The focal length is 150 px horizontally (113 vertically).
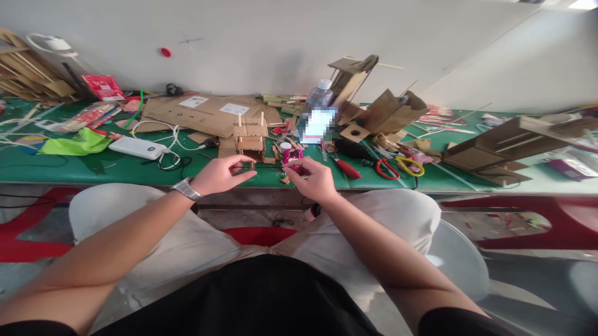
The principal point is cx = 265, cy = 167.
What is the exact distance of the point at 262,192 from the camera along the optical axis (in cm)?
111.9

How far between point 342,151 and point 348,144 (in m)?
0.039

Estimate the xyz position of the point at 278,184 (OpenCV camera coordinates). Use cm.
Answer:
(3.6, 6.4, 41.2)

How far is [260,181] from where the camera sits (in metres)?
0.414

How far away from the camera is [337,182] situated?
437mm

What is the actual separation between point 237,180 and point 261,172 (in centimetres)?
14.9

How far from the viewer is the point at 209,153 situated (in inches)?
18.83

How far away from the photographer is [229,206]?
1042 millimetres

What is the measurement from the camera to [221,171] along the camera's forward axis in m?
0.296

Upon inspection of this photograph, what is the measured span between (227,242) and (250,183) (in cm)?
23.4

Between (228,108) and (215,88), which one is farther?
(215,88)

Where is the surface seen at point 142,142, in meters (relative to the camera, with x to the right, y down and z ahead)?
(-0.373, -0.101, 0.447)

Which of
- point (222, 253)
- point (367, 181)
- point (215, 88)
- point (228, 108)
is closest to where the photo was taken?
point (222, 253)

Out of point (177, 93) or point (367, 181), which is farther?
point (177, 93)

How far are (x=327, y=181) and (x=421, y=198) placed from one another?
254 millimetres

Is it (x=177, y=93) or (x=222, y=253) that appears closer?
(x=222, y=253)

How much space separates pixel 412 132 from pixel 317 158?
0.521 metres

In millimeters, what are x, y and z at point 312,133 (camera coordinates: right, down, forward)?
(159, -155, 495)

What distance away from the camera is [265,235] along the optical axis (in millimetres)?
583

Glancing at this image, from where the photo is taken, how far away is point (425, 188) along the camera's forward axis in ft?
1.488

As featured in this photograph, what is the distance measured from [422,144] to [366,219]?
0.553 meters

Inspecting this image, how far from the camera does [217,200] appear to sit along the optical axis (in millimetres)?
1107

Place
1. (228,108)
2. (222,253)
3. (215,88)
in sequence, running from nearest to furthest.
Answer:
(222,253)
(228,108)
(215,88)
